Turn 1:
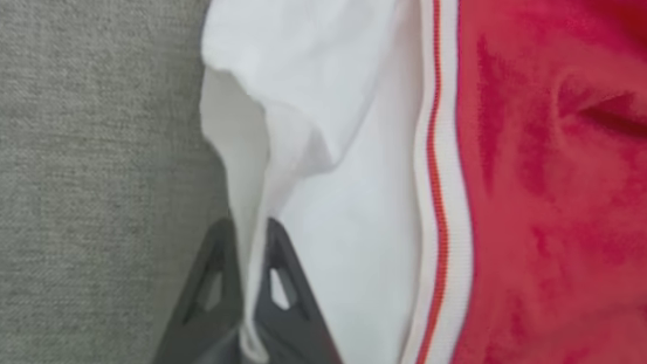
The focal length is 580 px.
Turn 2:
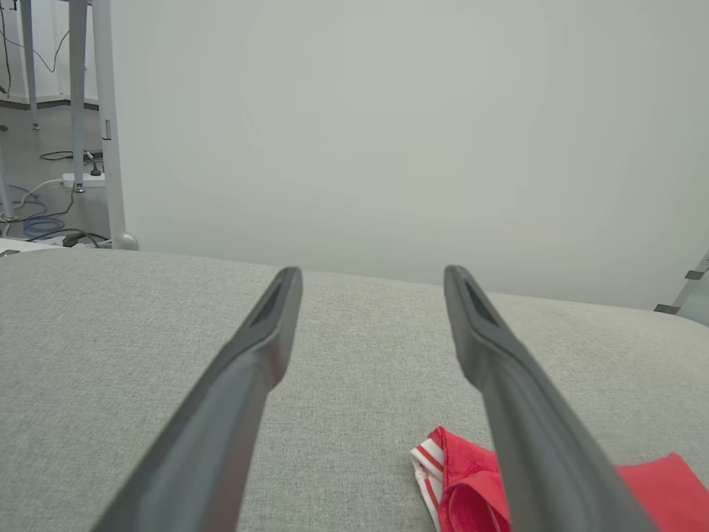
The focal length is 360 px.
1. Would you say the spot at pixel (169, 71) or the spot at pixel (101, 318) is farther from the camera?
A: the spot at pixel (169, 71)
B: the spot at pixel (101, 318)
A
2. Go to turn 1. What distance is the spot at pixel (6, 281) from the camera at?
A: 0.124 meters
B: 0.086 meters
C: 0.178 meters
A
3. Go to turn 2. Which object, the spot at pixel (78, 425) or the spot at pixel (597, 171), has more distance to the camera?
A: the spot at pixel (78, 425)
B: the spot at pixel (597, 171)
B
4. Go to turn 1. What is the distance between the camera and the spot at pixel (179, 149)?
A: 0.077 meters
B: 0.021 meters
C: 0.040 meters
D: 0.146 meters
D
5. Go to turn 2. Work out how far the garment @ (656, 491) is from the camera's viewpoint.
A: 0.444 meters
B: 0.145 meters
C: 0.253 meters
C
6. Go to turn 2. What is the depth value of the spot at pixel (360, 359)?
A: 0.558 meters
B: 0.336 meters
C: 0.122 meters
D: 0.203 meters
B
